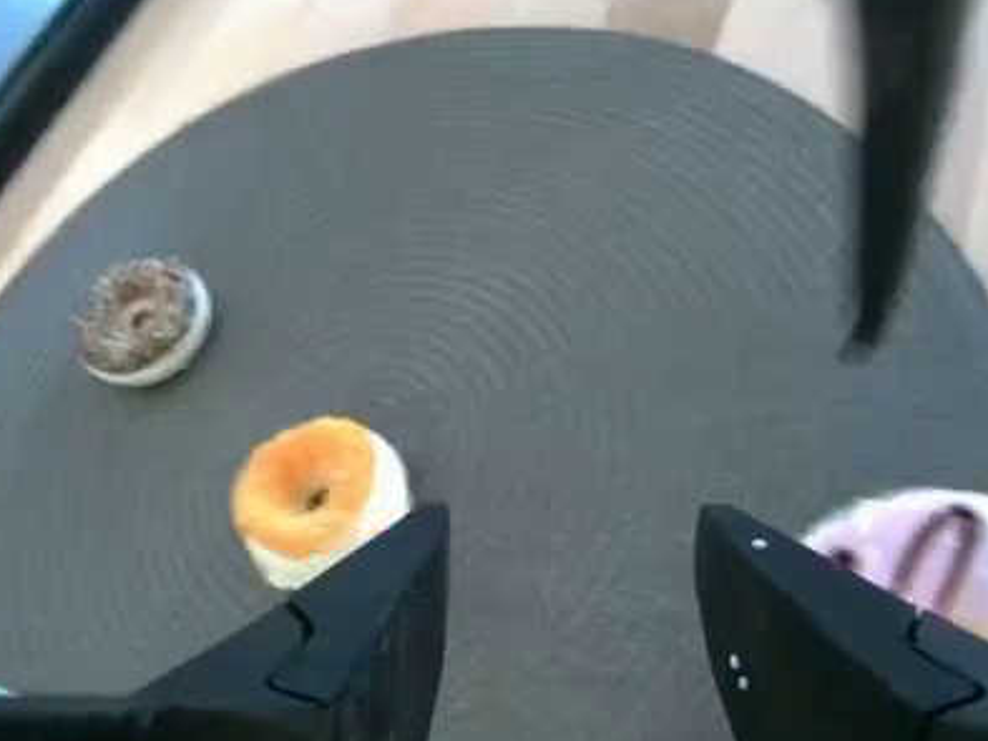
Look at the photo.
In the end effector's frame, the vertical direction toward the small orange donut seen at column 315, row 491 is down.
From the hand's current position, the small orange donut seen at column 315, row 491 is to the left.
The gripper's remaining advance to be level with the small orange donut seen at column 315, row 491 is 0.113 metres.
